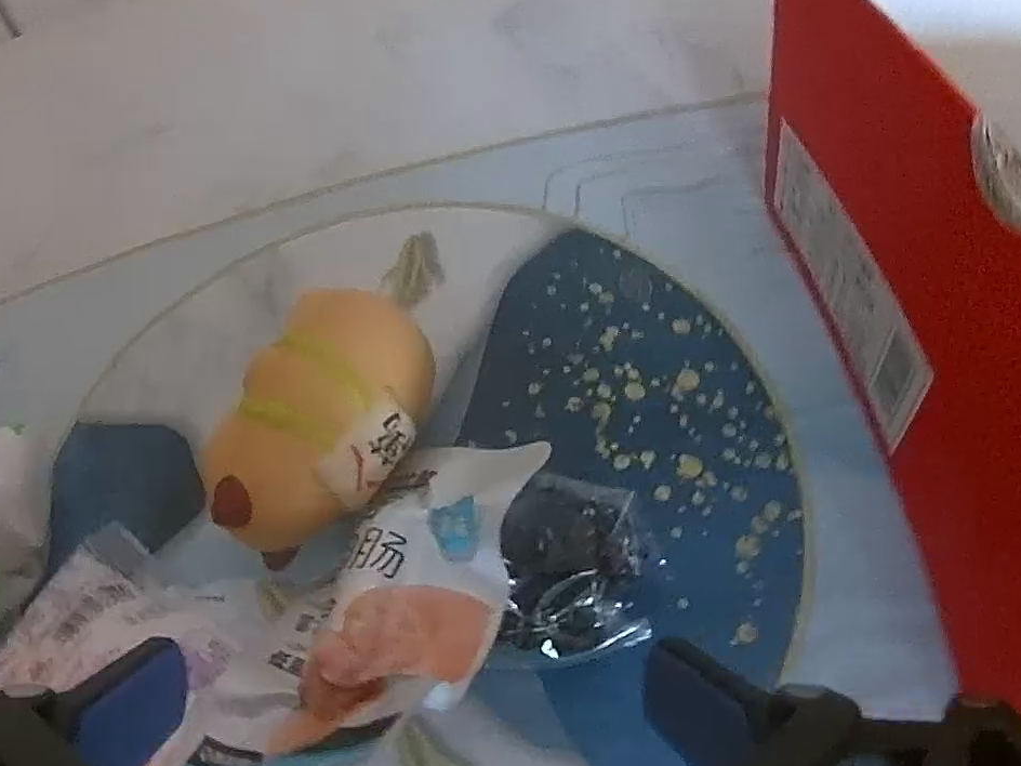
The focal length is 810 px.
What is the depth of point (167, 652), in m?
0.119
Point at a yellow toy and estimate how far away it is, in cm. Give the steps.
Position in the image: (333, 401)
Opposite edges: (273, 343), (409, 446)
Size in pixels = √((409 - 273)² + (446 - 343)²) = 171 px
Physical size ≈ 4.5 cm
Depth = focal length · physical size / size in pixels = 810 · 4.5 / 171 = 21.3 cm
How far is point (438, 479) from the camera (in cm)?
20.1
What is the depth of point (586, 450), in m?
0.223
